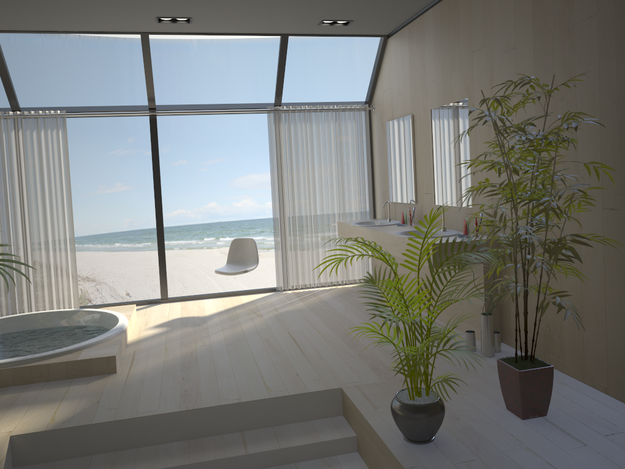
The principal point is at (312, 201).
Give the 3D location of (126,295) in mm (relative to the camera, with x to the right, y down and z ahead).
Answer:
(-5347, 2689, 15493)

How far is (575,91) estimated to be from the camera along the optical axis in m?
3.10

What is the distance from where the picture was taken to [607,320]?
2.96 metres

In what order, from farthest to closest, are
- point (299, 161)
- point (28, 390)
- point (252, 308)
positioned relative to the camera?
point (299, 161) > point (252, 308) > point (28, 390)

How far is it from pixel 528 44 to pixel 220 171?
524 inches

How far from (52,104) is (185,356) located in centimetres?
1267

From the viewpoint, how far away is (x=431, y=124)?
4.89 m

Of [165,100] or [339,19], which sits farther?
[165,100]

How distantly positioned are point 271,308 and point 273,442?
243 cm

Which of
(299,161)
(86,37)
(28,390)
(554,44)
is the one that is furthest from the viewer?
(86,37)

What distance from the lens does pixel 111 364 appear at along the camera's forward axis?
3.74 meters

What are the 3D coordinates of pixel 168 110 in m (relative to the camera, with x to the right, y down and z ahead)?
(-1.56, -1.00, 5.86)

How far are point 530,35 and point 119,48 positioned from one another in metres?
14.1

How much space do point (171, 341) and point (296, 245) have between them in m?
2.05

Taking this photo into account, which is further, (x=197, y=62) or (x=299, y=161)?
(x=197, y=62)

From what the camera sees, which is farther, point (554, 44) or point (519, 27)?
point (519, 27)

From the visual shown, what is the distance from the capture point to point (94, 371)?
3715 mm

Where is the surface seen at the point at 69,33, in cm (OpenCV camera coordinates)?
(-225, -157, 502)

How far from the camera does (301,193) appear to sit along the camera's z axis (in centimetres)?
611

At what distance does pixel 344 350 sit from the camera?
3.99 m

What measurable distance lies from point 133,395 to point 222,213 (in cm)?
1299

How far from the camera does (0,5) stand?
422 cm

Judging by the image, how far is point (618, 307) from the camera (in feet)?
9.45
